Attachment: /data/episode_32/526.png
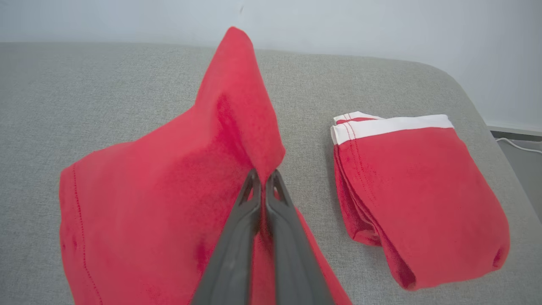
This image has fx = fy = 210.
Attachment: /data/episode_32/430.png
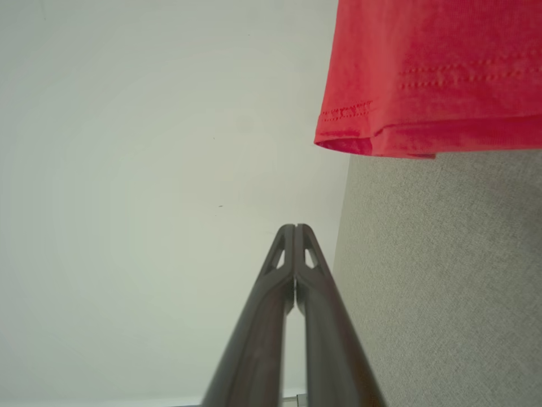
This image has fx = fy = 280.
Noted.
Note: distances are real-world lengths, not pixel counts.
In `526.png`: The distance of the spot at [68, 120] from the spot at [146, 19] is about 13.3 in.
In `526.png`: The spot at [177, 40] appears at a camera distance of 19.6 in.
